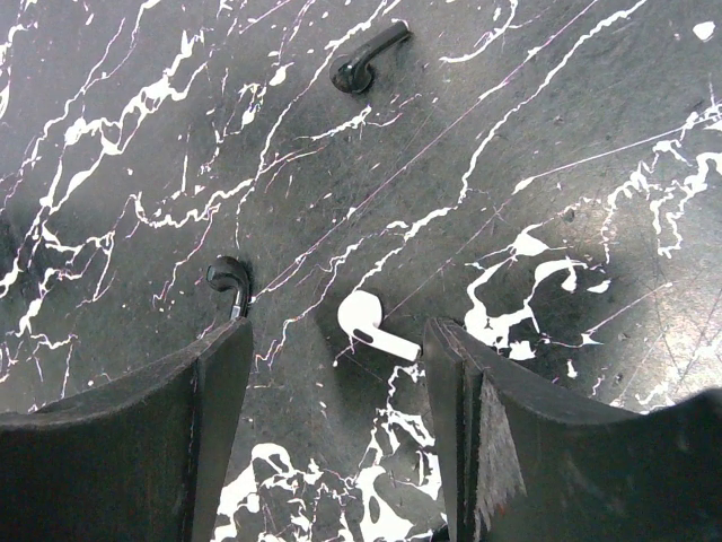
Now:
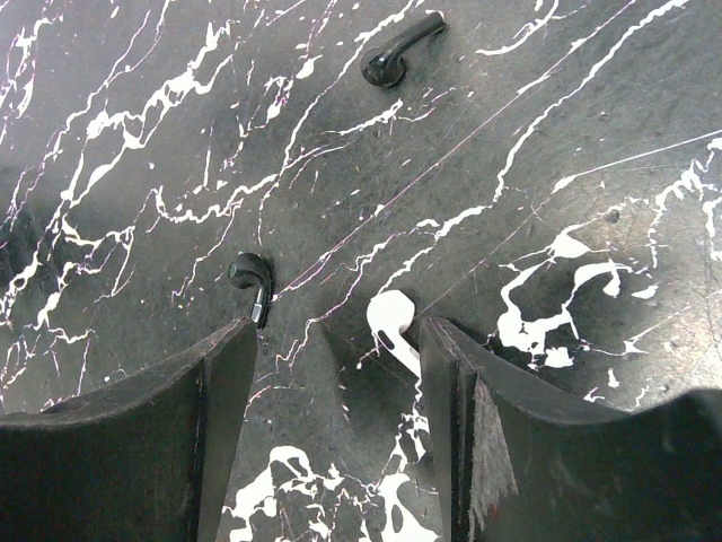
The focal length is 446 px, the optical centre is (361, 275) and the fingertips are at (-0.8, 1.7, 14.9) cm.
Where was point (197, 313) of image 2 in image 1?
[178, 316]
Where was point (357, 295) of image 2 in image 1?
[331, 295]
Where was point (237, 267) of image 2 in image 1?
[215, 270]
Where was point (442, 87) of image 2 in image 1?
[409, 93]
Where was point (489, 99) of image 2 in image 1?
[452, 105]
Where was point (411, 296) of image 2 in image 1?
[383, 295]
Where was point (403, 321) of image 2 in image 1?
[373, 319]
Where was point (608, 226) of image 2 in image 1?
[565, 225]
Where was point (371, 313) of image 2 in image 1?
[342, 313]
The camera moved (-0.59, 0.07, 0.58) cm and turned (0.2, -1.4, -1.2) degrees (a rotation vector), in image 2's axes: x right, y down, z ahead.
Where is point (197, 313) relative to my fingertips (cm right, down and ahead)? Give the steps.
Same point in image 1: (178, 316)
Lens distortion: small
Corrected for the turn = (178, 316) rotated by (-0.2, 1.4, 1.2) degrees = (190, 313)
Disparity in x = 190 - 197 = -7 px, too small to triangulate
Depth by eye ≈ 21.0 cm
Right of the camera = (x - centre x) × depth / focal length = (197 - 361) × 21.0 / 446 = -7.7 cm
Down from the camera = (y - centre y) × depth / focal length = (313 - 275) × 21.0 / 446 = 1.8 cm
From the fingertips = (right, down, depth) - fingertips = (-7.7, 1.8, 21.0) - (-0.8, 1.7, 14.9) = (-6.9, 0.1, 6.1) cm
Is that point where the fingertips would close? no
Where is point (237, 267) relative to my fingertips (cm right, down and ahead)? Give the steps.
Same point in image 1: (215, 270)
Lens distortion: small
Corrected for the turn = (215, 270) rotated by (-0.2, 1.4, 1.2) degrees = (227, 269)
Disparity in x = 227 - 237 = -10 px
Pixels from centre = 227 - 361 = -134 px
Depth = (focal length × move right - pixels from centre × move ahead) / disparity = (446 × (-0.59) - (-134) × 0.58) / (-10) = (-263.14 - (-77.72)) / (-10) = -185.42 / (-10) = 18.5 cm
Right of the camera = (x - centre x) × depth / focal length = (237 - 361) × 18.5 / 446 = -5.1 cm
Down from the camera = (y - centre y) × depth / focal length = (267 - 275) × 18.5 / 446 = -0.3 cm
From the fingertips = (right, down, depth) - fingertips = (-5.1, -0.3, 18.5) - (-0.8, 1.7, 14.9) = (-4.3, -2.0, 3.6) cm
Is that point where the fingertips would close? no
